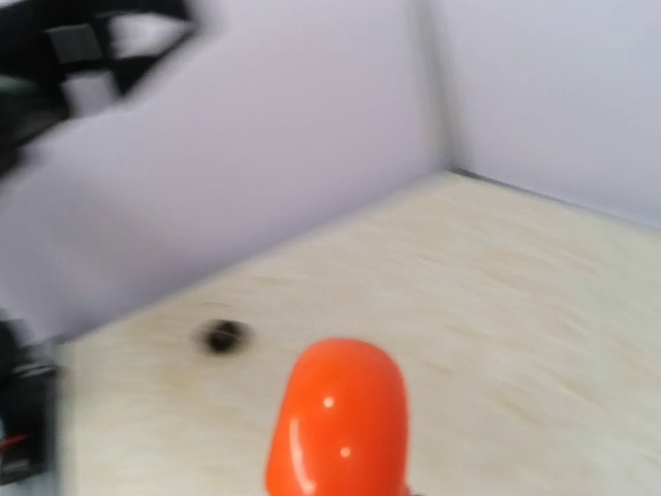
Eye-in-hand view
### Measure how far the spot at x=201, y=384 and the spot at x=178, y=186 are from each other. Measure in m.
approx 0.344m

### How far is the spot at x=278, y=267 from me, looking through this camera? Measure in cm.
Looks like 76.3cm.

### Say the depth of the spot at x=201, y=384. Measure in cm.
Estimated at 55.2cm.

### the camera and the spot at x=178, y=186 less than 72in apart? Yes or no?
Yes.

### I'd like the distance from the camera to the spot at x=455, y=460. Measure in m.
It's 0.380m away.

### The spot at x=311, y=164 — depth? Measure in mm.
Its depth is about 872mm.

